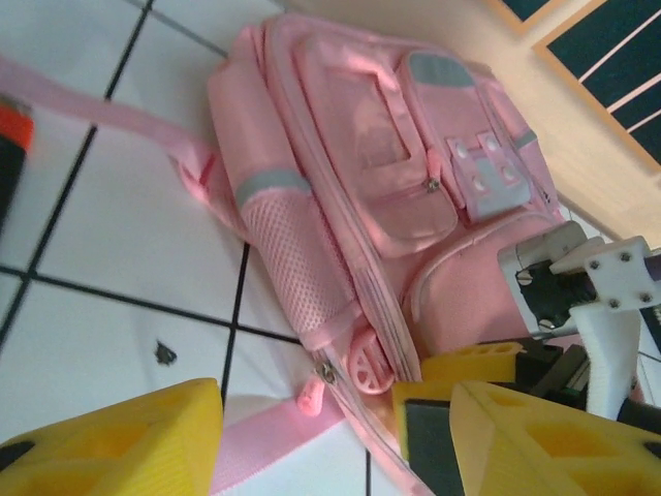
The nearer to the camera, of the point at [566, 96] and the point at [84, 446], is the point at [84, 446].
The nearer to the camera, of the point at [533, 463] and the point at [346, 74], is the point at [533, 463].
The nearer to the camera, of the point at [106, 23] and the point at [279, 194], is the point at [279, 194].
